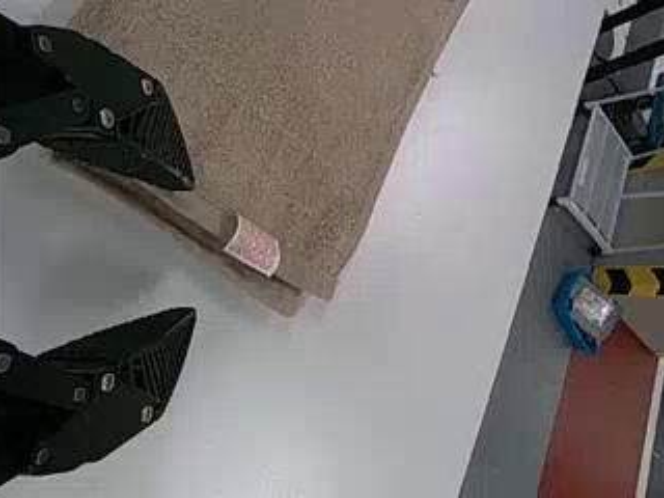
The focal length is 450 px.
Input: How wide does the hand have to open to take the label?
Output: Around 1.9 centimetres across.
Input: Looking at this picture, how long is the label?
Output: About 2.7 centimetres.
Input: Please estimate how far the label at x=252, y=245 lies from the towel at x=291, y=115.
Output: The distance is about 8.2 centimetres.
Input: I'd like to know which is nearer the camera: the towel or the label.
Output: the label
